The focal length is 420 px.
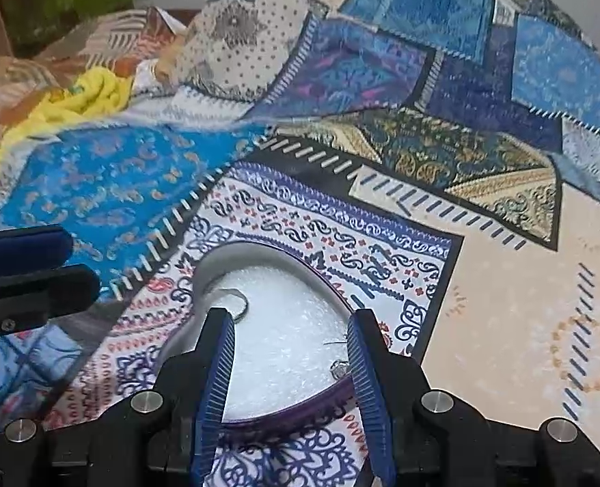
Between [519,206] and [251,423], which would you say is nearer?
[251,423]

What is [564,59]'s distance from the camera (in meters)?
0.55

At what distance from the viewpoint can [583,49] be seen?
547 millimetres

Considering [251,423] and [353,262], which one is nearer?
[251,423]

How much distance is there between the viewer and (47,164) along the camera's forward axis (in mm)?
331

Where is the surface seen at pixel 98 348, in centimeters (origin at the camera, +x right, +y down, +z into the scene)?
(-11.9, 6.4, 22.6)

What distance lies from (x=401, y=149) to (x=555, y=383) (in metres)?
0.20

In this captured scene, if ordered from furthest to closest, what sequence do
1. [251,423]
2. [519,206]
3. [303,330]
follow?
[519,206], [303,330], [251,423]

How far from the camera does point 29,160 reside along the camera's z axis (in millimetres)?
352

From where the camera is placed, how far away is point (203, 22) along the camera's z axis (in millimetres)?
633

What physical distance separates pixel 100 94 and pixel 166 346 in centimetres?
59.7

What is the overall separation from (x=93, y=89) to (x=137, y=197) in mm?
432

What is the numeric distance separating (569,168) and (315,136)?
253 millimetres

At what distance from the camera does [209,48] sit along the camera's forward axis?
1.901 feet

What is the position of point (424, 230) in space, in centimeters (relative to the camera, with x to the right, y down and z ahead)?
(8.4, -0.8, 27.8)

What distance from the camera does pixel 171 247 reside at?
27.1 cm

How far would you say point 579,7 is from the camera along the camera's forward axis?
1.03 meters

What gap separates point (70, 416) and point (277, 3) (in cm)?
64.1

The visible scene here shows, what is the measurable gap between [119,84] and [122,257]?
0.56 m

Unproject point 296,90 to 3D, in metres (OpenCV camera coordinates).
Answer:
(-0.004, -0.199, 0.527)

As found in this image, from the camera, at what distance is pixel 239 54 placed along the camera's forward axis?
57.9 cm

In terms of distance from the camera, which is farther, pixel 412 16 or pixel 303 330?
pixel 412 16

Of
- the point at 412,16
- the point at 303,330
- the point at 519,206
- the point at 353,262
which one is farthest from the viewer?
the point at 412,16
